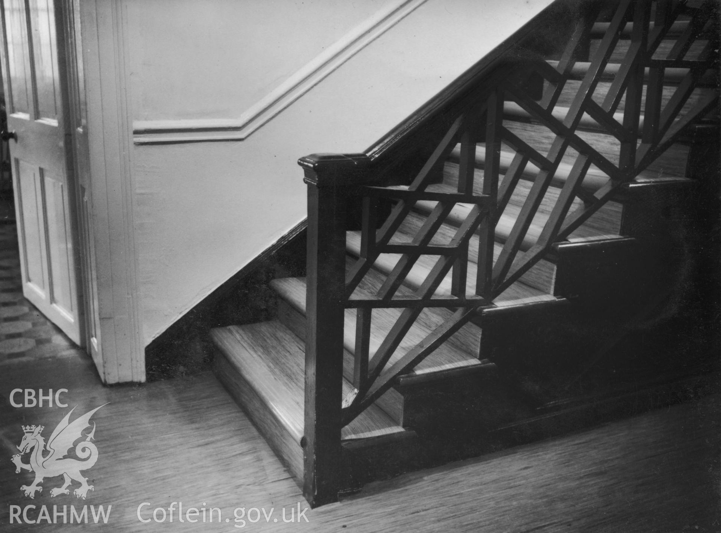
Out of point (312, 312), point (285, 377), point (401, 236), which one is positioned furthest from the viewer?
point (401, 236)

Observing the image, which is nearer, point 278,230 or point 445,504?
point 445,504

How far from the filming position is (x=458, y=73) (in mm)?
3219

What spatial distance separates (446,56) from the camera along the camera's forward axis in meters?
3.17

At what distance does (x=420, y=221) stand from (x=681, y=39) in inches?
50.9

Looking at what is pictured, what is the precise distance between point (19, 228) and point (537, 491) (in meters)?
3.00

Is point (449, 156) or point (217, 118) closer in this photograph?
point (217, 118)

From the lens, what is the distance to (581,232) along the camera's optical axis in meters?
2.42

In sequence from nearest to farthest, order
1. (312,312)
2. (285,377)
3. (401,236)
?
1. (312,312)
2. (285,377)
3. (401,236)

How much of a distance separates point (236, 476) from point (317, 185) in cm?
104

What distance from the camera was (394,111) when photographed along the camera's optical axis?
10.2 feet

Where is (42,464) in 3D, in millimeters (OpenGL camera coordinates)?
(-1105, -690, -2230)

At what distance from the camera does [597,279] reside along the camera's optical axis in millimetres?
2334

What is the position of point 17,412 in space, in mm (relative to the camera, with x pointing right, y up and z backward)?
(-1359, -578, -2539)

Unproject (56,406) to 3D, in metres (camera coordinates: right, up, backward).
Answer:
(-1.28, -0.59, -2.70)

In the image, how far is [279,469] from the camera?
2229mm

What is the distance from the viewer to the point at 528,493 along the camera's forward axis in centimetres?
210

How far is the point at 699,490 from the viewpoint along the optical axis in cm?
213

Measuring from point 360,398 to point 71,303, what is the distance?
1798 millimetres

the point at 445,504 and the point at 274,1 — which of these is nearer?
the point at 445,504

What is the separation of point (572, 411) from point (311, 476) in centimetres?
108

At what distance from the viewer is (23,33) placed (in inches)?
123

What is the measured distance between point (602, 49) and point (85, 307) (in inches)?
95.5
